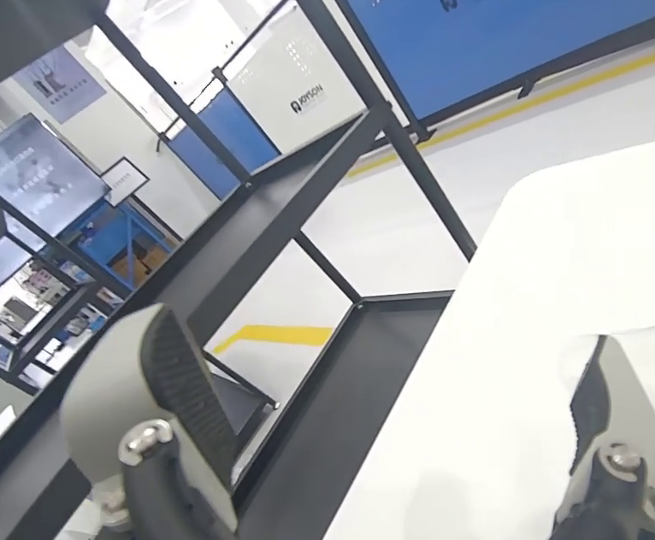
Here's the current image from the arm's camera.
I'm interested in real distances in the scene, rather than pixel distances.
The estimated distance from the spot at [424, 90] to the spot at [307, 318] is 155 centimetres.
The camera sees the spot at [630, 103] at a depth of 148 centimetres.
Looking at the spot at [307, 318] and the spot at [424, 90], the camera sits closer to the spot at [307, 318].
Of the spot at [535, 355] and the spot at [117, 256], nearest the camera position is the spot at [535, 355].
